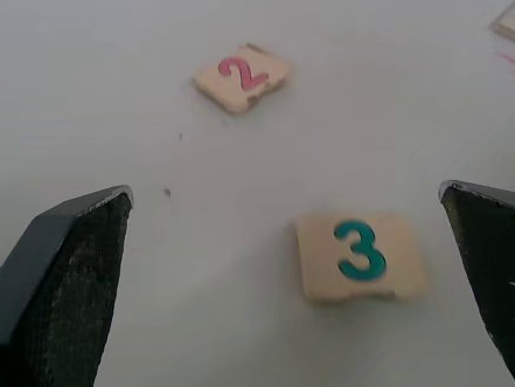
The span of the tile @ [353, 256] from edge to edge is 1.4 in.
